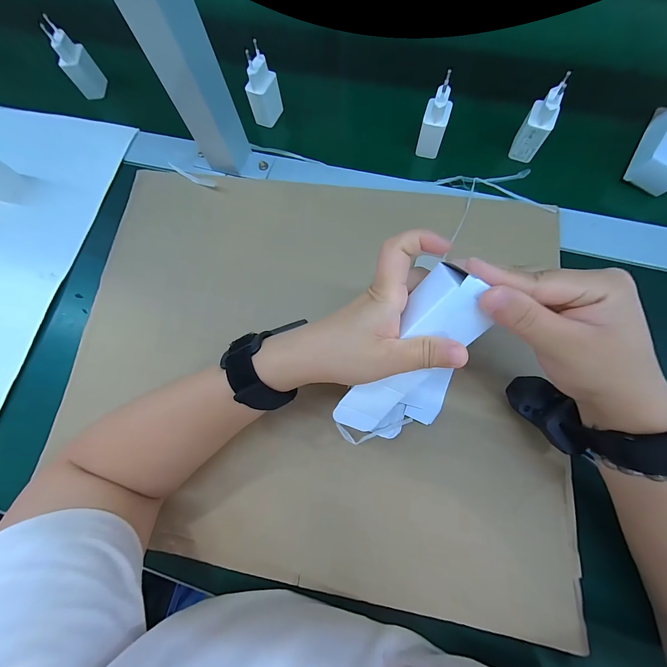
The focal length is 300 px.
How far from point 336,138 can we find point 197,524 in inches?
33.55

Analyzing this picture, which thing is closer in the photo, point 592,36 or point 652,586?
point 652,586

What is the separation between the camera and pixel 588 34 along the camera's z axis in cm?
51.8

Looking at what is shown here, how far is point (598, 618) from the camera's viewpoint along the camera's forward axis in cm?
23.8

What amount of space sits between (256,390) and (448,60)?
2.763 ft

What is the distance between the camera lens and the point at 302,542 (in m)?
0.25

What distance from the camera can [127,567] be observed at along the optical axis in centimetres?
17.0

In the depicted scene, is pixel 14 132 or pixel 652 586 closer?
pixel 652 586

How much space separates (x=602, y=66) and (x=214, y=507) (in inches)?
35.67

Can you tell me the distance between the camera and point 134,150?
38.5 cm

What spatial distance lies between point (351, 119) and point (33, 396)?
833 mm

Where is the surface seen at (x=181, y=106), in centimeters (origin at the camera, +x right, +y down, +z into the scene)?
(-15.0, -22.3, 29.2)

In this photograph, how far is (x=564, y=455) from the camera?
25.8cm

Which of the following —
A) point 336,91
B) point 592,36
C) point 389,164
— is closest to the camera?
point 592,36

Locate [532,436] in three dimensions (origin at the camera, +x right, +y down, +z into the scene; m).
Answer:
(0.177, 0.092, 0.264)

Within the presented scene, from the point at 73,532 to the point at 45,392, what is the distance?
257 millimetres

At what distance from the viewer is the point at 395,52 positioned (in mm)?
671

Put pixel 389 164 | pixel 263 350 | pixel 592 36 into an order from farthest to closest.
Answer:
pixel 389 164 > pixel 592 36 > pixel 263 350

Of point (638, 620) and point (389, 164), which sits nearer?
point (638, 620)

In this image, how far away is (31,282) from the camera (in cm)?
44.9

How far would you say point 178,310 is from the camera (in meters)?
0.39

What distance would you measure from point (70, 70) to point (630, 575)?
80.9 centimetres

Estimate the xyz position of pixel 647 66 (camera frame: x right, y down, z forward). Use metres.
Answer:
(0.527, -0.447, 0.497)
